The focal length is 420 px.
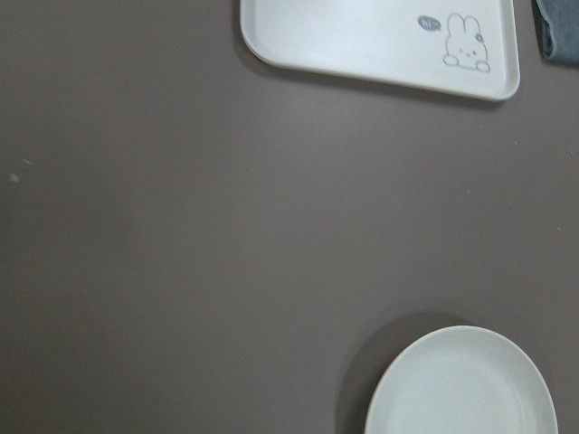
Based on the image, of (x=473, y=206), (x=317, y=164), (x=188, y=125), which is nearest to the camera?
(x=188, y=125)

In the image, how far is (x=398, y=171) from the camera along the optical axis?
0.409 meters

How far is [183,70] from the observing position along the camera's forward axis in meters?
0.365

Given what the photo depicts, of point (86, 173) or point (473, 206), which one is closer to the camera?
point (86, 173)

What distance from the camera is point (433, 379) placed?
14.93 inches

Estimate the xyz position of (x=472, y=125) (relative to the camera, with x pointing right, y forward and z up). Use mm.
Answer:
(192, 441, 99)

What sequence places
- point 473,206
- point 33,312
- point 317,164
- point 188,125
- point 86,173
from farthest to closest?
1. point 473,206
2. point 317,164
3. point 188,125
4. point 86,173
5. point 33,312

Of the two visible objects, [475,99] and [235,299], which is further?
[475,99]

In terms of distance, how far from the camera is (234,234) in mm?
357

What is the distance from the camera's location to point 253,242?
361 millimetres

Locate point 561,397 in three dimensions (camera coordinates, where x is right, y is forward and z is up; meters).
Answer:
(0.275, 0.424, -0.181)

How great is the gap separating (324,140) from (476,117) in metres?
0.176

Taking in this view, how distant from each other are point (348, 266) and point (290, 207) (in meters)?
0.075

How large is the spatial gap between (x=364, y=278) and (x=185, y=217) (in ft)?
0.547

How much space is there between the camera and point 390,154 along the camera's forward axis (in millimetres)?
409

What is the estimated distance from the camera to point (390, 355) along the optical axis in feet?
1.242

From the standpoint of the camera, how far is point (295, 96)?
1.281ft

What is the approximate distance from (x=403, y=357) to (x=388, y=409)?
46 millimetres

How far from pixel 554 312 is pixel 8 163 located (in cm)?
52.1

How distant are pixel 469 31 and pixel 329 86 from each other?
0.183 metres

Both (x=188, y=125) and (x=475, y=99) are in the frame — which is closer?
(x=188, y=125)

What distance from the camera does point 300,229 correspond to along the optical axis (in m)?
0.374

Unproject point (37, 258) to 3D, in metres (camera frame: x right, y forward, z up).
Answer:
(-0.190, 0.315, -0.029)
